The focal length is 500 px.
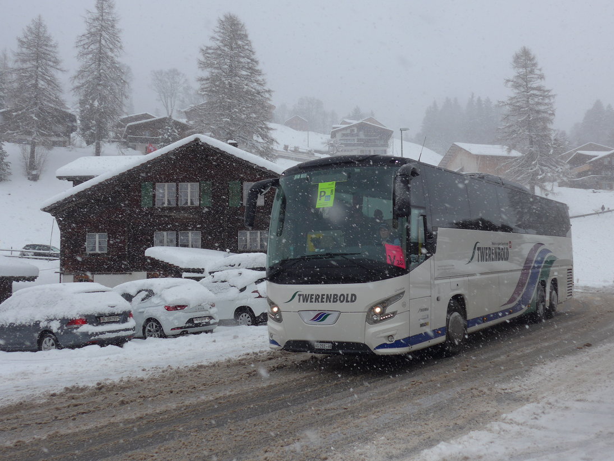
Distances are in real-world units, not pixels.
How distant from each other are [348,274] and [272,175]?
2433cm

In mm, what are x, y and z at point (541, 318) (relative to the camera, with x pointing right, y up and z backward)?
(6344, -2386, -13396)

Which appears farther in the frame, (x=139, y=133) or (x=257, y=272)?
(x=139, y=133)

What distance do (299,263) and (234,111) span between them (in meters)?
38.6

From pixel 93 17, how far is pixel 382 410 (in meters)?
66.2

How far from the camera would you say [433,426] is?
16.5ft

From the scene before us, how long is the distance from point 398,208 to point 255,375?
3.33 meters

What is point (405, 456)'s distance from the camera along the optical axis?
4243 mm

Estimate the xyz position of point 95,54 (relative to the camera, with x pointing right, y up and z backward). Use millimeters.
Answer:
(-24909, 20648, -59877)

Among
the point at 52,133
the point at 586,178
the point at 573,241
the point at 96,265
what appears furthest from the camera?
the point at 586,178

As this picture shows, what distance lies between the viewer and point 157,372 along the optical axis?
8.17 m

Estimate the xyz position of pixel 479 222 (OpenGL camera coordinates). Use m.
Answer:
(3.48, 0.16, -10.02)

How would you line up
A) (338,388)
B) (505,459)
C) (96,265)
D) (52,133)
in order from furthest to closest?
1. (52,133)
2. (96,265)
3. (338,388)
4. (505,459)

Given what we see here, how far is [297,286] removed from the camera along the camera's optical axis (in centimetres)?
772

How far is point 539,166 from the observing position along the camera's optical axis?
1962 inches

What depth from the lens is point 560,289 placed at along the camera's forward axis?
15.2 m

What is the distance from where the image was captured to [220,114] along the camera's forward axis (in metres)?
44.3

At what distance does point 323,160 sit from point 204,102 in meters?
40.4

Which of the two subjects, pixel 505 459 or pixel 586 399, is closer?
pixel 505 459

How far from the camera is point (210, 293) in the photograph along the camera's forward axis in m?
13.3

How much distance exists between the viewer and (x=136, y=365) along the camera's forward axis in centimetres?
887

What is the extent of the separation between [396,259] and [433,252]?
1.14 metres
